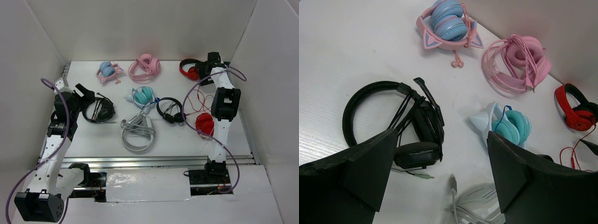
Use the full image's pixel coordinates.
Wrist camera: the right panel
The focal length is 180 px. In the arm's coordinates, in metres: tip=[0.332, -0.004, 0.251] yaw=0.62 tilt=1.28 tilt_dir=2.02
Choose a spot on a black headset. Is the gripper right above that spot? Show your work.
Black headset: pixel (415, 126)
Where the gripper would land: (382, 160)
Offset right in the picture ≈ 0.049 m
Offset up in the picture ≈ 0.066 m
Picture right, in the arm's axes = (cos(yaw), sin(yaw)) = (cos(0.62), sin(0.62)) = (0.814, 0.581)
Picture up, in the arm's axes = (-sin(yaw), cos(yaw)) = (-0.581, 0.814)
Move = offset right × picture right + offset up × picture up = 0.049 × (0.814, 0.581) + 0.066 × (-0.581, 0.814) = (0.002, 0.082) m
New position = tip + move = (0.332, -0.004) + (0.002, 0.082) = (0.334, 0.078) m
Distance to move = √(0.002² + 0.082²) = 0.082 m
Lined up (within 0.02 m)? 0.082 ≥ 0.02, so no
